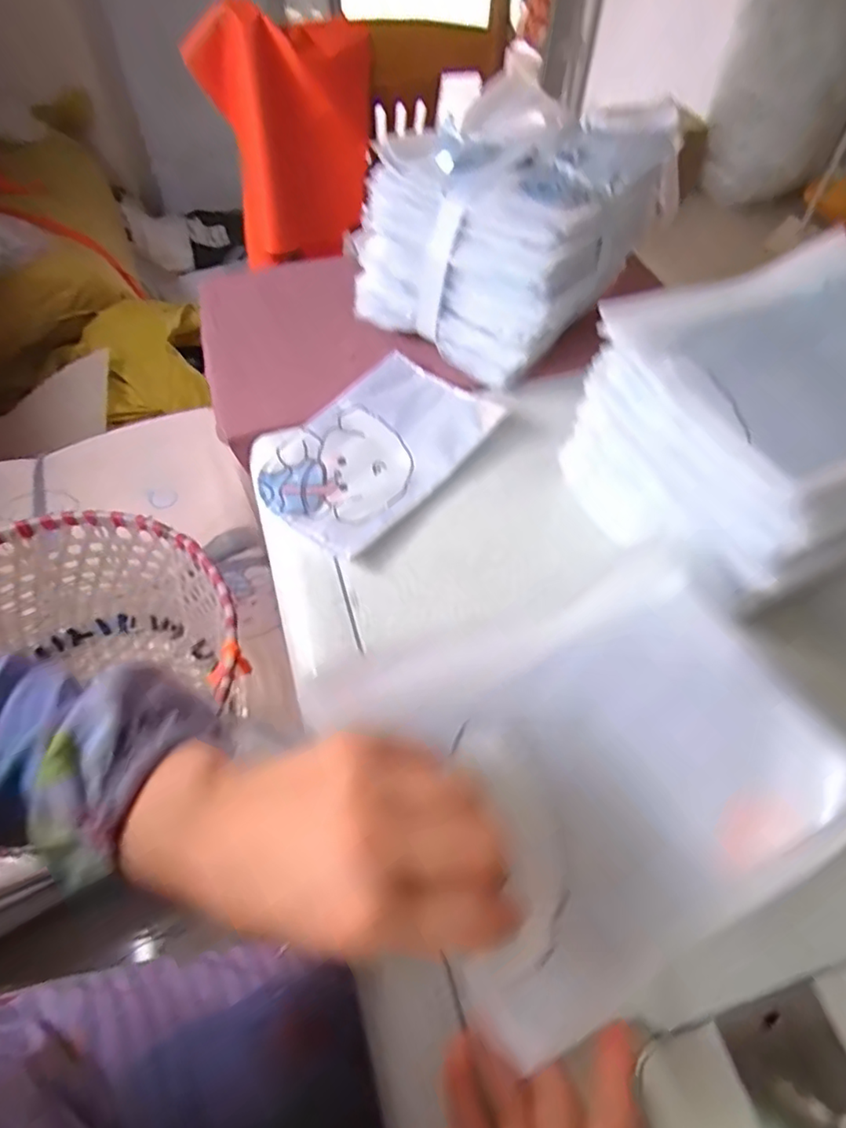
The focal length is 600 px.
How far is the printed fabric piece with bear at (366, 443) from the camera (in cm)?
53.3
